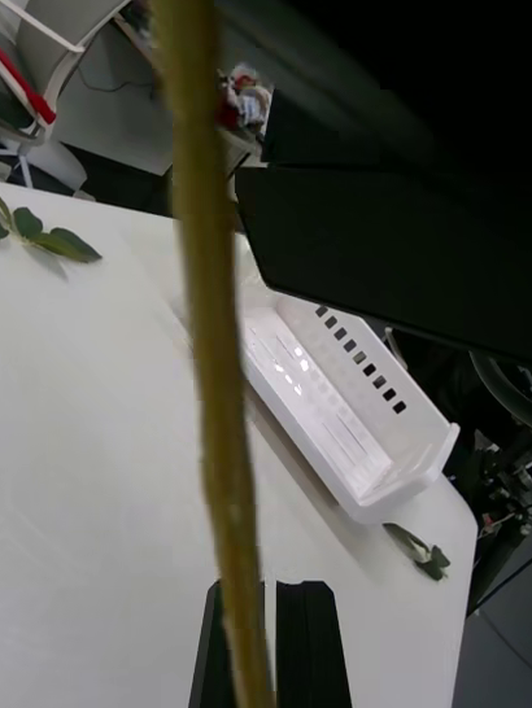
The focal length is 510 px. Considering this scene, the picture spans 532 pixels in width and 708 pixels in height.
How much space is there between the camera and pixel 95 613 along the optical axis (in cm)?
32.6

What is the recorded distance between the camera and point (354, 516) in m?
0.579

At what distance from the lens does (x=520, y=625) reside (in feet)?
8.527

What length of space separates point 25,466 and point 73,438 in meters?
0.050

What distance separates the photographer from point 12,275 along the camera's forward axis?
1.571 ft

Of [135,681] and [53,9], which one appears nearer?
[135,681]

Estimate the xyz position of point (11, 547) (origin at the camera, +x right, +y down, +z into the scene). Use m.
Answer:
(-0.156, 0.119, 0.316)

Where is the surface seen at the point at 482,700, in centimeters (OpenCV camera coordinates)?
(82.6, 132.8, 195.1)

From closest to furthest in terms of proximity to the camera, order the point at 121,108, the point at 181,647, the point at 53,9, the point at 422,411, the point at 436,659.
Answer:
the point at 181,647 < the point at 436,659 < the point at 422,411 < the point at 53,9 < the point at 121,108

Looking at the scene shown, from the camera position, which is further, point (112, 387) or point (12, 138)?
point (12, 138)

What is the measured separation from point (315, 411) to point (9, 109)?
1.215m

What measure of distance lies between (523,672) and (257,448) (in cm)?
247.8

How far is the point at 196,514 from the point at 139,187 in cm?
270.9

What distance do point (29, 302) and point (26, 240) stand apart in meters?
0.096

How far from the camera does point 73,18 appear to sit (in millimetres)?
1339

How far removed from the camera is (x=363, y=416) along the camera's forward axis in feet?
2.700

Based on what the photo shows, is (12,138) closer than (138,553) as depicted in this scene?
No

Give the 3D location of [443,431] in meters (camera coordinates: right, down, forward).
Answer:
(0.265, 0.115, 0.759)

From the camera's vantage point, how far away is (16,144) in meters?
2.010

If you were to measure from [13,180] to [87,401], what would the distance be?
1.869 metres

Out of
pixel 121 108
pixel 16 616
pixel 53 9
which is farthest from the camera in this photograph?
pixel 121 108

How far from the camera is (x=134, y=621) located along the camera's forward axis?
0.341 m

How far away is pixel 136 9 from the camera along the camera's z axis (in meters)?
1.940
